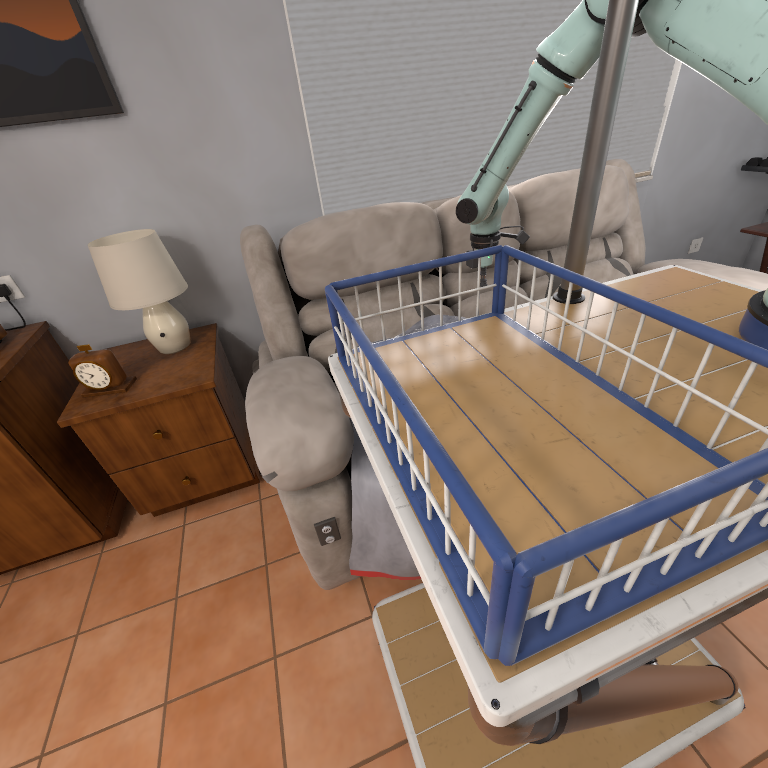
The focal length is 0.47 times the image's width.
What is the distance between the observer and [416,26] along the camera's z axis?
1383 millimetres

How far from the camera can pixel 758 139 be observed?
82.82 inches

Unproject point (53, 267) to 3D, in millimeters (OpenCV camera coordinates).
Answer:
(-1187, -418, 1371)

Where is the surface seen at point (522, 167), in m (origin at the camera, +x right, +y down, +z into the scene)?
(0.640, -1.000, 1.763)

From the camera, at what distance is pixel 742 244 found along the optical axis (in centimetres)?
251.0

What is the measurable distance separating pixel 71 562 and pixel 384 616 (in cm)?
126.4

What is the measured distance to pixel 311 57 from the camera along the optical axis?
52.40 inches

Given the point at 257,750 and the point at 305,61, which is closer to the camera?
the point at 257,750

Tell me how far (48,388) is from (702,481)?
180.2 centimetres

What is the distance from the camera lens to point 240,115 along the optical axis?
1.320m

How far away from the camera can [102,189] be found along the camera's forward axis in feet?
4.273

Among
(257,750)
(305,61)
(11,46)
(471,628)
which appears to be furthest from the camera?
(305,61)

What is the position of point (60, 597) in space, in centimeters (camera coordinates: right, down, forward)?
(-114.2, 75.4, 134.7)

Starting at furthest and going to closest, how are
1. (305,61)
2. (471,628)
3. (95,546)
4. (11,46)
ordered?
1. (95,546)
2. (305,61)
3. (11,46)
4. (471,628)

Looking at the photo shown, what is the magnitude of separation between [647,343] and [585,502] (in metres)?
0.321

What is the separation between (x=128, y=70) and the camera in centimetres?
117.5

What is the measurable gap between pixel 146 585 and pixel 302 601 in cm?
58.2

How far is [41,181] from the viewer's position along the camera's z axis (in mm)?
1242

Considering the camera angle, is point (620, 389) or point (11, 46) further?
point (11, 46)

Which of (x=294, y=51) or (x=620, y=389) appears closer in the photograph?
(x=620, y=389)

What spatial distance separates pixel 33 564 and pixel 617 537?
203.9cm

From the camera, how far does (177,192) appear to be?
137.5 centimetres

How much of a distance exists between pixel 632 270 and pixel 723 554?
1712mm
